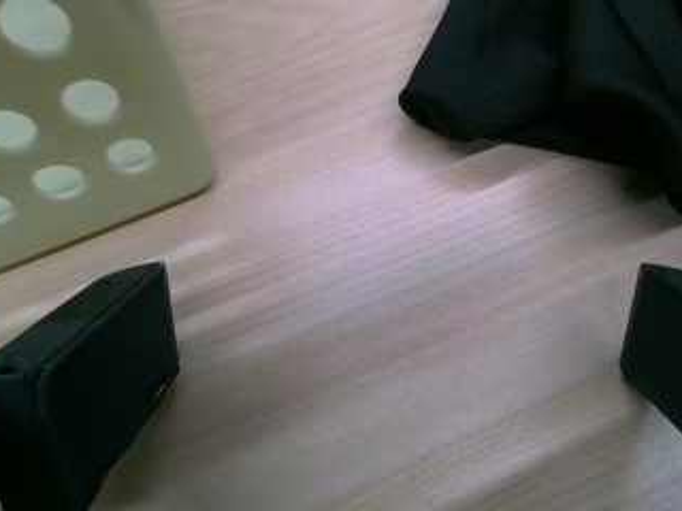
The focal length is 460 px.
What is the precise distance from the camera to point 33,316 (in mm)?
112

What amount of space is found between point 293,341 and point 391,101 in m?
0.074

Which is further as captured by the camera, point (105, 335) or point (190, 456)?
point (190, 456)

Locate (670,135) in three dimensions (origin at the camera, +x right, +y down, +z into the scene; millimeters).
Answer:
(77, -28, 105)

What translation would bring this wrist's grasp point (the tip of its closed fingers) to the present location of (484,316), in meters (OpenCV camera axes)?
(0.020, 0.006, -0.009)

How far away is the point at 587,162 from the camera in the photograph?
0.395 ft

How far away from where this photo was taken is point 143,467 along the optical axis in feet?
0.317

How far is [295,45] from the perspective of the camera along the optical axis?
0.145m

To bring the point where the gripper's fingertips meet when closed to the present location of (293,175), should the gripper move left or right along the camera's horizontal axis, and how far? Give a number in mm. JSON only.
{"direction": "left", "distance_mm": 26}

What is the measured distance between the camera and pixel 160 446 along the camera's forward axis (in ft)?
0.321

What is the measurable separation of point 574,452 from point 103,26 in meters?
0.116

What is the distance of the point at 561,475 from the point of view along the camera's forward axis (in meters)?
0.090

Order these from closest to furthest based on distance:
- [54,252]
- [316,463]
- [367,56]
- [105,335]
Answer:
[105,335] → [316,463] → [54,252] → [367,56]

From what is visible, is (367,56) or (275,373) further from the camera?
(367,56)

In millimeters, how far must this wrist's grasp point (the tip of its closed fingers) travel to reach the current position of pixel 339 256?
15

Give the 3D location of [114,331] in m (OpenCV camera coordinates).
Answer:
(-0.034, 0.011, 0.071)

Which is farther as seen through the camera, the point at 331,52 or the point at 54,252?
the point at 331,52

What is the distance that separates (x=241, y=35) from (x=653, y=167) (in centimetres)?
12.6

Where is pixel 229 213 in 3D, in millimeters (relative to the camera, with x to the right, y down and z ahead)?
(-29, -11, 121)

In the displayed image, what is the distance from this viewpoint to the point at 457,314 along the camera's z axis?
0.346 ft

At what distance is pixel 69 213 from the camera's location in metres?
0.107

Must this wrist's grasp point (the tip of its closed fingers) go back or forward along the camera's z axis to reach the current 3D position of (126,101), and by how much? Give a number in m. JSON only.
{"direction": "back", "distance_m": 0.025}

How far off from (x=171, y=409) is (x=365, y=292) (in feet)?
0.163

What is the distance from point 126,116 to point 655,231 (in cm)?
12.3

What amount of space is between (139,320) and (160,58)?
1.89 inches

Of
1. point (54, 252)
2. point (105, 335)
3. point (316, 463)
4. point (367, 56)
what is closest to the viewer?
point (105, 335)

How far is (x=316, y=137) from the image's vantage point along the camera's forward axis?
0.130 m
